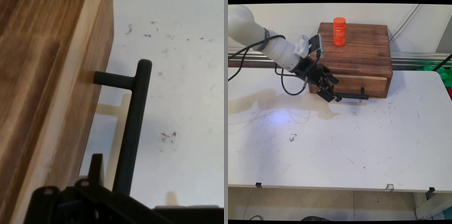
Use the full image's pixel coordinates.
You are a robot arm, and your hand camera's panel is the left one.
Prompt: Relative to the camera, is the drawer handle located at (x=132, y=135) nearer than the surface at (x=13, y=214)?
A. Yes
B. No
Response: B

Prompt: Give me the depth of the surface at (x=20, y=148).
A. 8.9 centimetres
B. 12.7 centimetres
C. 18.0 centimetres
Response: C

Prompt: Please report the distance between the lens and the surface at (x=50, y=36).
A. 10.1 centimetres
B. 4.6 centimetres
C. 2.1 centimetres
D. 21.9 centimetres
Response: D

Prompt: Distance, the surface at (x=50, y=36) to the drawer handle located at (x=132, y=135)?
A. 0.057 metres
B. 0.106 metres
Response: B

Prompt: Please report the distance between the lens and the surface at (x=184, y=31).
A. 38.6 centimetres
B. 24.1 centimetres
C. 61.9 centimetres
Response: A

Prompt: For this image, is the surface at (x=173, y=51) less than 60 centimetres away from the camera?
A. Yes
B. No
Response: A

